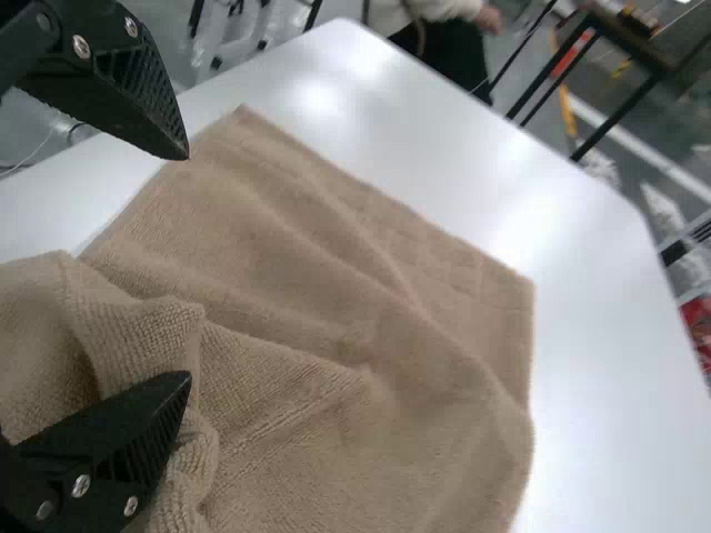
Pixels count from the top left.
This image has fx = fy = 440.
[request] Find the distance between the spot at (570, 104) and the camera.
[reply] About 4.664 m
[request] How far does the spot at (466, 422) lie from the point of view of this shot?
[reply] About 0.261 m
[request] Determine the distance from the spot at (466, 422) to the spot at (506, 263).
[reply] About 0.218 m
